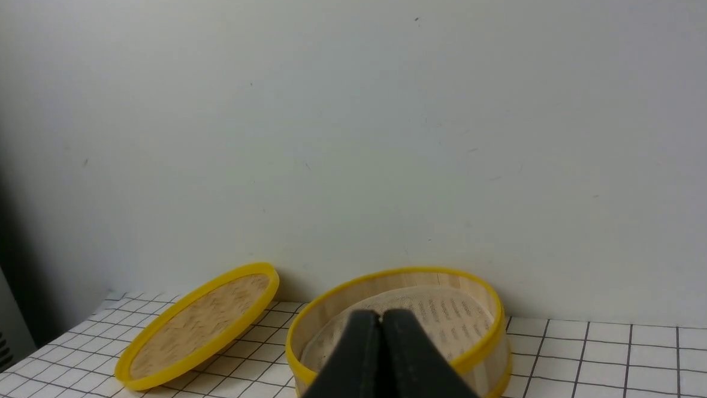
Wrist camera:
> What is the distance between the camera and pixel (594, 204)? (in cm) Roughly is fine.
59 centimetres.
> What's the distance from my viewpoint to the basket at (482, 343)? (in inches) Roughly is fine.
21 inches.
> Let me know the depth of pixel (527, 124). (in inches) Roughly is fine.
23 inches.
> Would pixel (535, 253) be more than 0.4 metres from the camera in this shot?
Yes.
